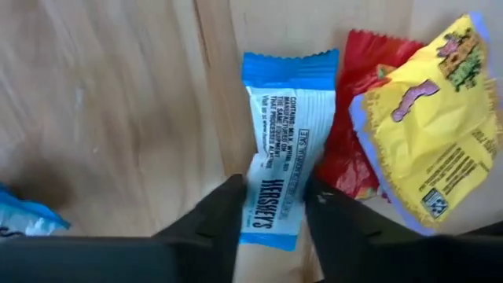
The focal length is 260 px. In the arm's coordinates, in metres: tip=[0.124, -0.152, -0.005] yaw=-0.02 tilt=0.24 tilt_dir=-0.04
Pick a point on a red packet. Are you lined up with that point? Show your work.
Red packet: at (378, 53)
Going straight down, the gripper lands at: (276, 188)
Gap right in the picture: about 0.041 m
Gap up in the picture: about 0.055 m
Picture right, in the arm's axes = (cos(yaw), sin(yaw)) = (cos(-0.02), sin(-0.02)) = (1.000, -0.020)
Picture up, in the arm's axes = (-sin(yaw), cos(yaw)) = (0.020, 1.000)
Move = gap right * picture right + gap up * picture up = 0.041 * (1.000, -0.020) + 0.055 * (0.020, 1.000) = (0.042, 0.054) m
New position = tip + move = (0.124, -0.152) + (0.042, 0.054) = (0.166, -0.098) m
Distance to move = sqrt(0.042^2 + 0.054^2) = 0.068 m
Lined up (within 0.02 m)? 0.068 >= 0.02, so no
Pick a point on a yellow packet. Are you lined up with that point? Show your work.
Yellow packet: at (427, 123)
Going straight down, the gripper lands at: (276, 188)
Gap right in the picture: about 0.061 m
Gap up in the picture: about 0.027 m
Picture right, in the arm's axes = (cos(yaw), sin(yaw)) = (cos(-0.02), sin(-0.02)) = (1.000, -0.020)
Picture up, in the arm's axes = (-sin(yaw), cos(yaw)) = (0.020, 1.000)
Move = gap right * picture right + gap up * picture up = 0.061 * (1.000, -0.020) + 0.027 * (0.020, 1.000) = (0.062, 0.026) m
New position = tip + move = (0.124, -0.152) + (0.062, 0.026) = (0.186, -0.126) m
Distance to move = sqrt(0.062^2 + 0.026^2) = 0.067 m
Lined up (within 0.02 m)? 0.067 >= 0.02, so no
